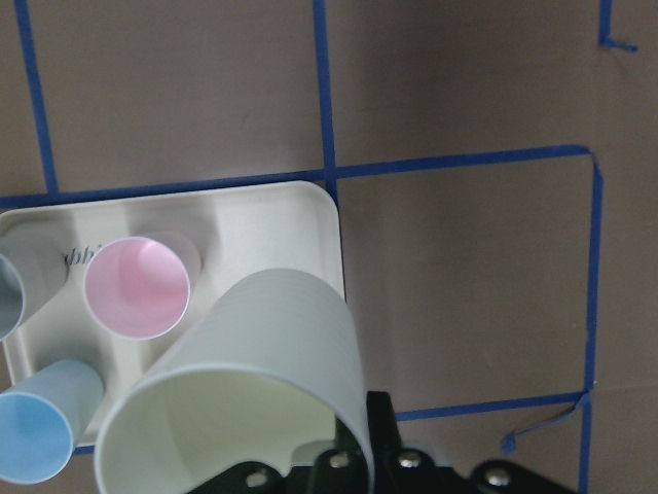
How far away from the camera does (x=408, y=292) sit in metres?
0.444

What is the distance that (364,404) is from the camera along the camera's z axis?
0.146 m

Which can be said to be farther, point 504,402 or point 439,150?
point 504,402

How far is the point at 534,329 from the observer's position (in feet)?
1.499

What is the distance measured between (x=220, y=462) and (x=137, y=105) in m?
0.331

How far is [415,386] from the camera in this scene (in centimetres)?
46.3

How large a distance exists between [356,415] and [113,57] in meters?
0.378

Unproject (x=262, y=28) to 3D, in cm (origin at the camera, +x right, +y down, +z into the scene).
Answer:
(-5.7, -18.1, 39.2)

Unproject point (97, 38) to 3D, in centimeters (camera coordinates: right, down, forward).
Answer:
(-19.1, -17.2, 38.8)

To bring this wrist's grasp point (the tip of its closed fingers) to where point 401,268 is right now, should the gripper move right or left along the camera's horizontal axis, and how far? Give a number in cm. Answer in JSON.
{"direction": "right", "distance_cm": 5.2}

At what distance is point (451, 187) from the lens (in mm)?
426

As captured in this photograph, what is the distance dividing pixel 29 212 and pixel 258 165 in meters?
0.201

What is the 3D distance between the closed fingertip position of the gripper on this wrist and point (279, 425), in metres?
0.039

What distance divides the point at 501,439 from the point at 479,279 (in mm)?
170

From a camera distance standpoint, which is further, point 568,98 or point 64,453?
point 568,98

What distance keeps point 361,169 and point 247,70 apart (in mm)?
126

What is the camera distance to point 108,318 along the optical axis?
0.354m

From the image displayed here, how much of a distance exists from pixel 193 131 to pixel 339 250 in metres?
0.162

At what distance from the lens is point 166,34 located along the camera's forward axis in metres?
0.390

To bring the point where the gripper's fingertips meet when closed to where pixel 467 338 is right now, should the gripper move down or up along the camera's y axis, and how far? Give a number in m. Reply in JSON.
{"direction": "down", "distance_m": 0.028}

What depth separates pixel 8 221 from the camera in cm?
40.8

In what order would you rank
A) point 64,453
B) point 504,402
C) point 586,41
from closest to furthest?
point 64,453, point 586,41, point 504,402

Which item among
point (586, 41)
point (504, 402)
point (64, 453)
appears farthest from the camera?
point (504, 402)

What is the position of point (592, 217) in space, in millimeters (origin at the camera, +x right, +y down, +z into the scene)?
(239, -29, 437)

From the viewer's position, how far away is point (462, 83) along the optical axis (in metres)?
0.408

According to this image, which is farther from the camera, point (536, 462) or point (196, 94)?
point (536, 462)

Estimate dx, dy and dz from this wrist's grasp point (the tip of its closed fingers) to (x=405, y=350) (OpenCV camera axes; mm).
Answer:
(58, 39, 295)
